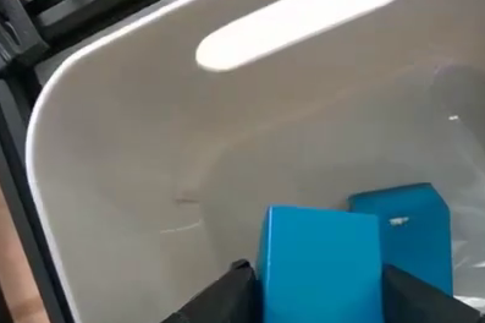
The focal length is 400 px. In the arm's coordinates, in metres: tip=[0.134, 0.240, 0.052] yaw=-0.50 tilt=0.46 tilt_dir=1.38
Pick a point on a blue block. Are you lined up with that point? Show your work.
Blue block: at (323, 286)
Spot straight below the gripper: (317, 279)
Offset right in the image ≈ 0.002 m
Offset up in the image ≈ -0.001 m
Image right, in the arm's axes = (cos(yaw), sin(yaw)) = (cos(-0.50), sin(-0.50)) = (0.878, -0.479)
Image up, in the arm's axes = (-sin(yaw), cos(yaw)) = (0.479, 0.878)
Move = offset right × image right + offset up × image up = 0.002 × (0.878, -0.479) + (-0.001) × (0.479, 0.878) = (0.001, -0.002) m
Target = tip + move = (0.134, 0.240) + (0.001, -0.002) = (0.135, 0.238) m
Distance to move = √(0.001² + (-0.002)²) = 0.002 m
Lined up (within 0.02 m)? 0.002 < 0.02, so yes
